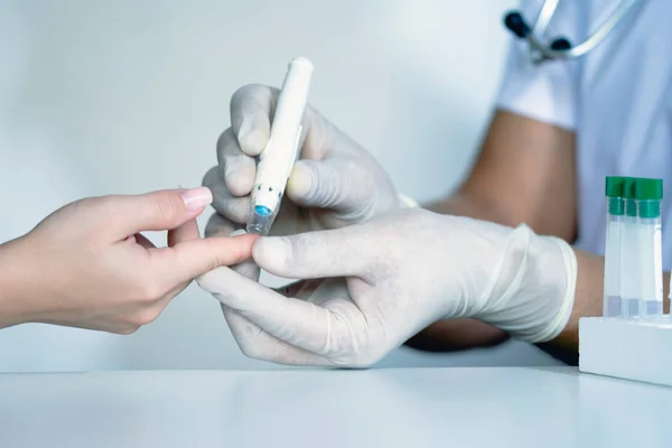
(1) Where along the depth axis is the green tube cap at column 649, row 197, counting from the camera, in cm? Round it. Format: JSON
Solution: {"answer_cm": 63}
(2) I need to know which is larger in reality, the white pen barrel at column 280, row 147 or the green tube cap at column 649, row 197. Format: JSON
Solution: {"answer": "white pen barrel"}
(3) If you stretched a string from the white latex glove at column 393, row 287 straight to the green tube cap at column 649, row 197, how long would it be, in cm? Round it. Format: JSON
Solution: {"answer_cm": 15}
